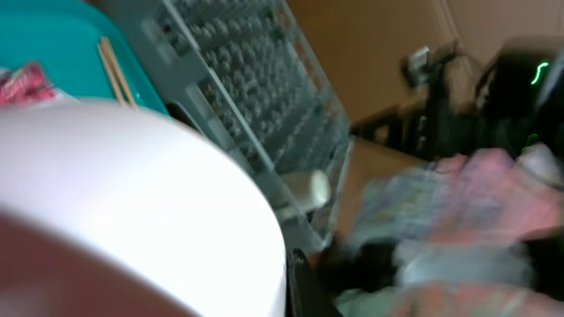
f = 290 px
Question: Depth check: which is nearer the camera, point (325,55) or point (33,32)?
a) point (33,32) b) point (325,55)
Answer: a)

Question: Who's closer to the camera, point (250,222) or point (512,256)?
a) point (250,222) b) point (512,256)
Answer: a)

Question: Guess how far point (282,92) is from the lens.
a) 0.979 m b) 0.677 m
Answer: b)

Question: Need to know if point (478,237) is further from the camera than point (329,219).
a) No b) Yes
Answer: b)

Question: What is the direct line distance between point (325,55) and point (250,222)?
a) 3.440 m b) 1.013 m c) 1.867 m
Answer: b)

